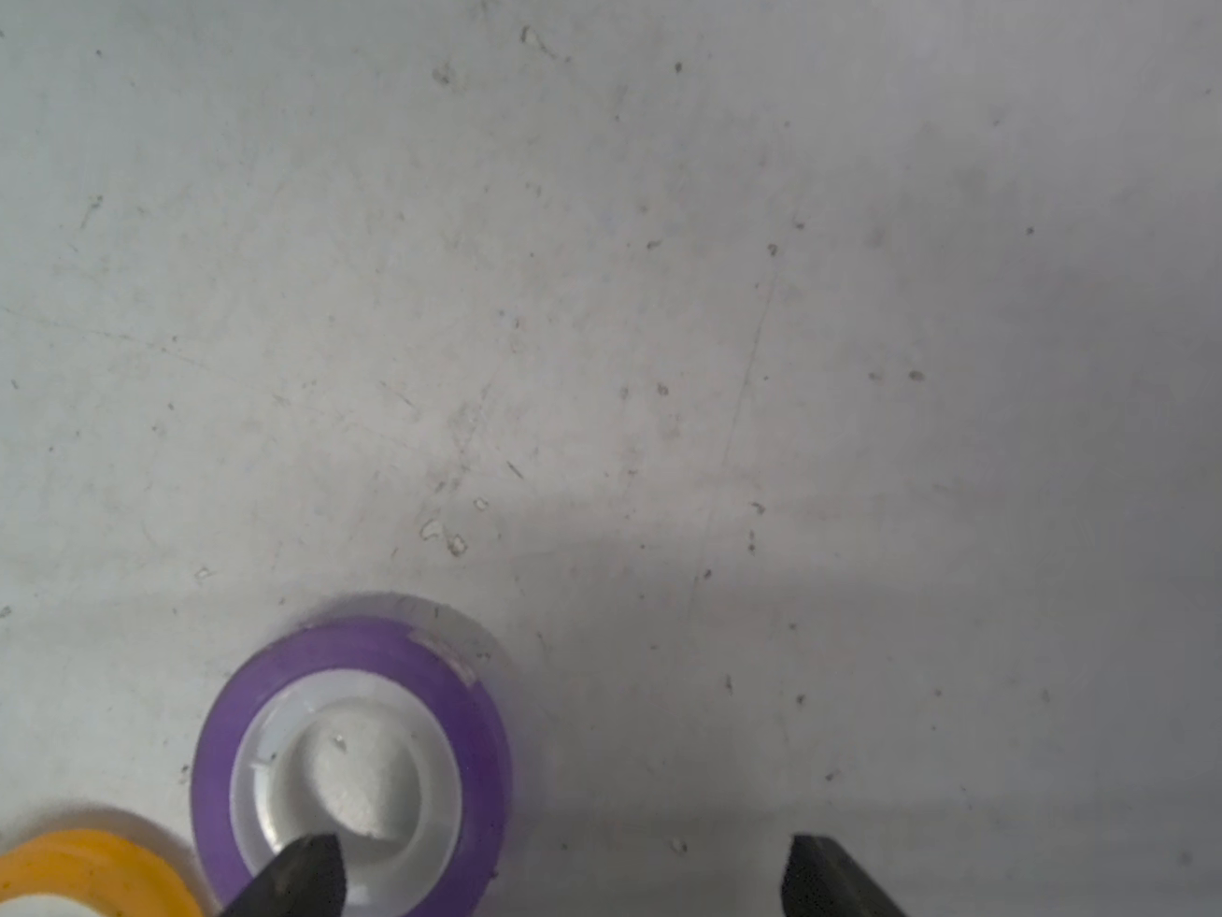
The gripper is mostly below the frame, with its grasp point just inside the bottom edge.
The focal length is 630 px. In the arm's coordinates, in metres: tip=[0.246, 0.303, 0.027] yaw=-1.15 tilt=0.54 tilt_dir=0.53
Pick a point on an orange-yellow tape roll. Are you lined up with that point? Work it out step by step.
Orange-yellow tape roll: at (85, 866)
Where the gripper would land: (575, 839)
Offset right in the image ≈ -0.083 m
Offset up in the image ≈ -0.005 m
Image right, in the arm's axes = (cos(yaw), sin(yaw)) = (cos(-1.15), sin(-1.15)) = (0.408, -0.913)
Image up, in the arm's axes = (-sin(yaw), cos(yaw)) = (0.913, 0.408)
Move = offset right × image right + offset up × image up = -0.083 × (0.408, -0.913) + (-0.005) × (0.913, 0.408) = (-0.038, 0.074) m
New position = tip + move = (0.246, 0.303) + (-0.038, 0.074) = (0.208, 0.377) m
Length of the move = √((-0.038)² + 0.074²) = 0.083 m
Lined up (within 0.02 m)? 0.083 ≥ 0.02, so no
